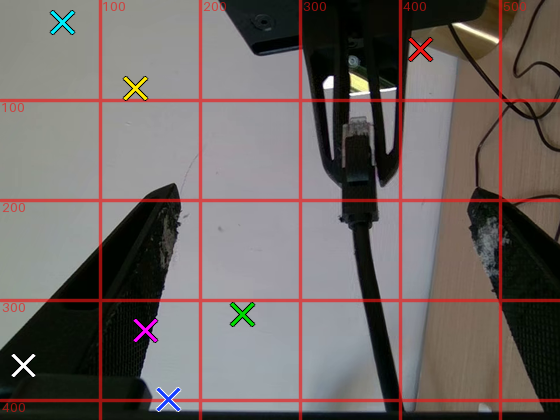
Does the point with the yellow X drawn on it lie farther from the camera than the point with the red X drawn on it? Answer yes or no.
no

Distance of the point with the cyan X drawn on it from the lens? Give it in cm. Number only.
47.0

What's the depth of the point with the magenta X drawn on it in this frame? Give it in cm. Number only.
10.1

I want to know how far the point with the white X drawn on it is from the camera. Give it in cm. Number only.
7.0

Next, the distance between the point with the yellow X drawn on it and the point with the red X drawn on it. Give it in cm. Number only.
43.1

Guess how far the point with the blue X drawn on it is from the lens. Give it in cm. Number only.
45.3

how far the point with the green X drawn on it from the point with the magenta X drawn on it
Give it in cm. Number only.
39.6

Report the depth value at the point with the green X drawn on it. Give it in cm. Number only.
48.3

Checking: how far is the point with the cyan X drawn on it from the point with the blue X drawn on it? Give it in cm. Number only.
47.6

